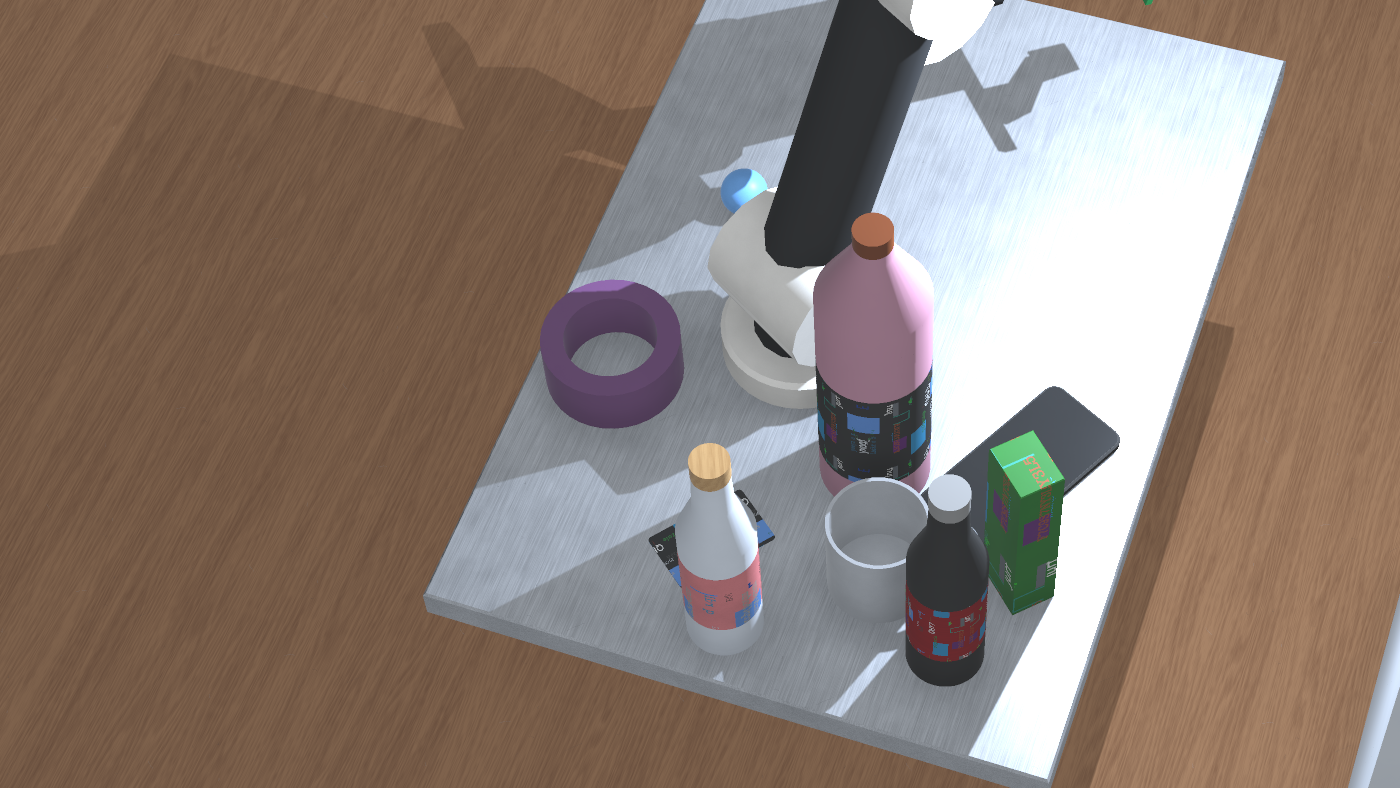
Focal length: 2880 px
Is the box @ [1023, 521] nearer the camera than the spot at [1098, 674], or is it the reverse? the box @ [1023, 521]
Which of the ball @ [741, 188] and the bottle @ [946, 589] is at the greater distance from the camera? the ball
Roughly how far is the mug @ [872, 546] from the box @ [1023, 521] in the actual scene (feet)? about 0.6 feet
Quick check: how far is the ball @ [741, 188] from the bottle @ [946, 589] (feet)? about 1.6 feet
